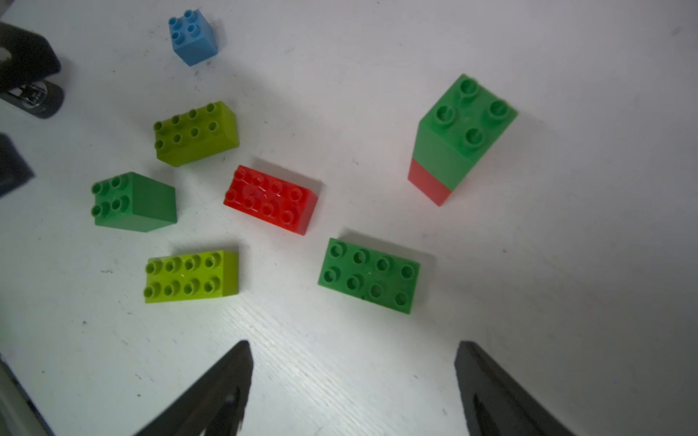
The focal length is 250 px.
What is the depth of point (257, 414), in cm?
17.6
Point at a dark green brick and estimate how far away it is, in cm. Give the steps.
Pixel: (374, 276)
Endpoints: (323, 262), (415, 288)
Apparent span = √((415 - 323)² + (288 - 262)²) = 96 px
True span ≈ 6.2 cm
Depth = focal length × true span / apparent span = 250 × 6.2 / 96 = 16.1 cm
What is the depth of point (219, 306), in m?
0.194
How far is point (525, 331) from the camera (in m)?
0.162
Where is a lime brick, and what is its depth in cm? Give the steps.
Pixel: (197, 133)
Endpoints: (155, 147), (235, 121)
Apparent span = √((235 - 155)² + (147 - 121)²) = 84 px
True span ≈ 6.8 cm
Depth = focal length × true span / apparent span = 250 × 6.8 / 84 = 20.2 cm
